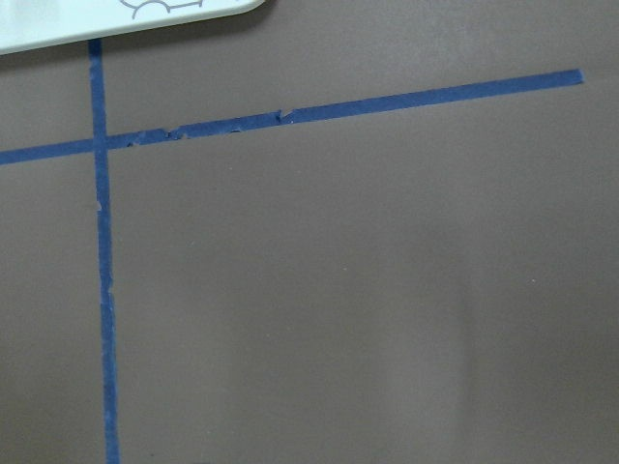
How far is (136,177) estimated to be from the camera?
313 mm

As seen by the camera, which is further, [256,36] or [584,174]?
[256,36]

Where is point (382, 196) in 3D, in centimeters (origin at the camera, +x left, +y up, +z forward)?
(-4.7, 2.2, 29.2)

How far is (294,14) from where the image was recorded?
1.017ft

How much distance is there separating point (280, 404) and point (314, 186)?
144 millimetres

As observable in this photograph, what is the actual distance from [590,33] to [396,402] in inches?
10.49

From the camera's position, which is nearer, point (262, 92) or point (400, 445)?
point (400, 445)

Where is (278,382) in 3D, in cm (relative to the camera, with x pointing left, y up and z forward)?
(2.1, -9.9, 29.0)

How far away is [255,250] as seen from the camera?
299 millimetres

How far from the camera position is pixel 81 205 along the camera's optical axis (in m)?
0.316

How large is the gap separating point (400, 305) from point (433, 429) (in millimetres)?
78

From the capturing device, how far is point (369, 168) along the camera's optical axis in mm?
295

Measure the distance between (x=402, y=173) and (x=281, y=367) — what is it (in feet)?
0.489

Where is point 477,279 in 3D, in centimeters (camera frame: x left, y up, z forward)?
(-10.5, -3.1, 28.1)

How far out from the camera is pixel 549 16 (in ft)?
0.950

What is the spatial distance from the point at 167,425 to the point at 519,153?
0.289 metres

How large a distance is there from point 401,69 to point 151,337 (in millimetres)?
247

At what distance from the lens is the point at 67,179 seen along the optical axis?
1.048ft

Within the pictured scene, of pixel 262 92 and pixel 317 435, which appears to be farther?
pixel 262 92

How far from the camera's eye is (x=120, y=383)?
302mm

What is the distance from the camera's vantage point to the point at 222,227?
11.93 inches
